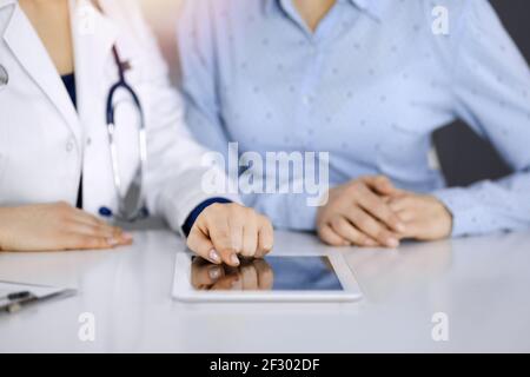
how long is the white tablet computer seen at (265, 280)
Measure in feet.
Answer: approx. 0.8 feet
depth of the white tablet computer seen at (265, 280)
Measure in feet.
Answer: approx. 5.2 feet
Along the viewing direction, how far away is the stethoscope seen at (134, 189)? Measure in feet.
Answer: approx. 6.6 feet
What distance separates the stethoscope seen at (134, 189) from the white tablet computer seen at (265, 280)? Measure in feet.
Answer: approx. 1.6 feet
